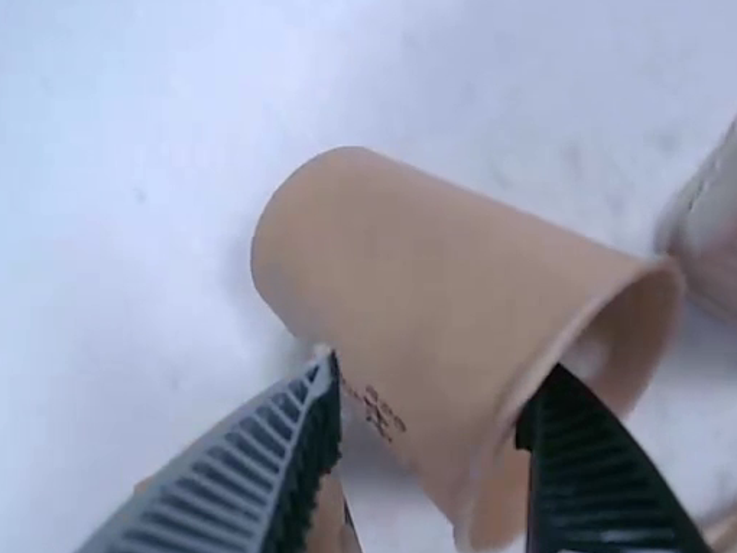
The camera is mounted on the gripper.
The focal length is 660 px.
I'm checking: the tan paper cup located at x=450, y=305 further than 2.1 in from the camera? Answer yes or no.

Yes.

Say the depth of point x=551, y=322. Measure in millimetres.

Somewhere near 109 mm.

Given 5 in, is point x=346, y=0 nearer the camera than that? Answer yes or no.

No.

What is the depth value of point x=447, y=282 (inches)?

5.0 in or so.

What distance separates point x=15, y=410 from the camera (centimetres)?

The depth is 23.2 cm.

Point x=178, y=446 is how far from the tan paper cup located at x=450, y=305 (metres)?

It comes to 0.128 m.

